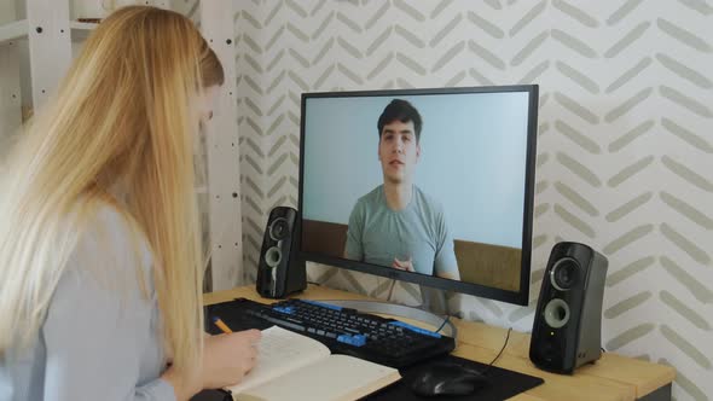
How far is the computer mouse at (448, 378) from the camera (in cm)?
99.9
